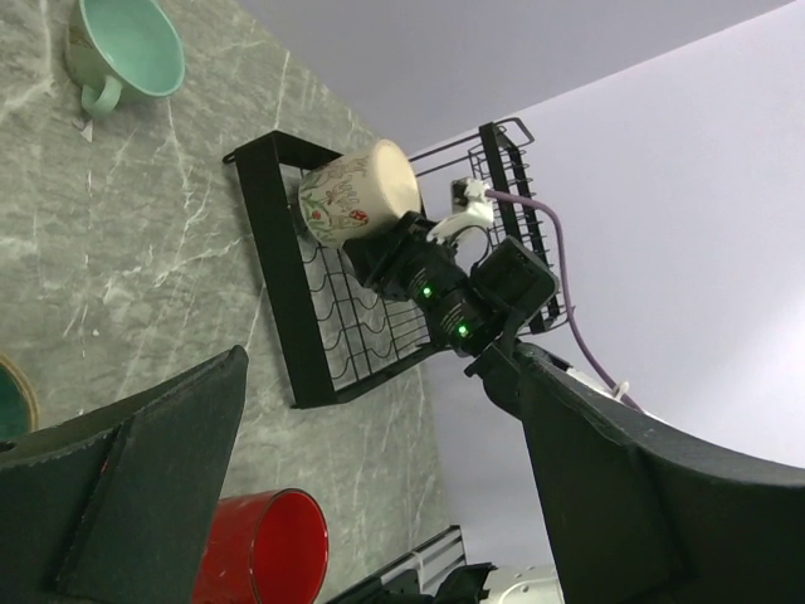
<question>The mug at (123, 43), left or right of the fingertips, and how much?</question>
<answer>230 mm left</answer>
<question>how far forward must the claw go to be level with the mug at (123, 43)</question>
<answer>343 mm</answer>
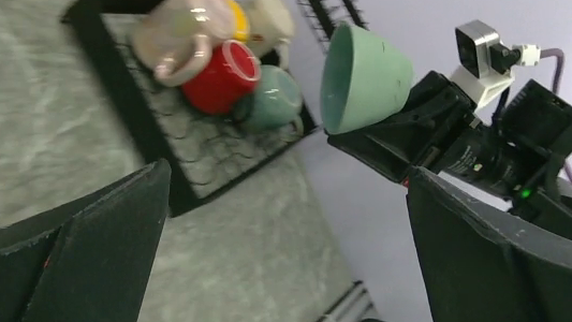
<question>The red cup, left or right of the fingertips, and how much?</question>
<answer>99 mm left</answer>
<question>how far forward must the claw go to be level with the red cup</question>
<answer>338 mm</answer>
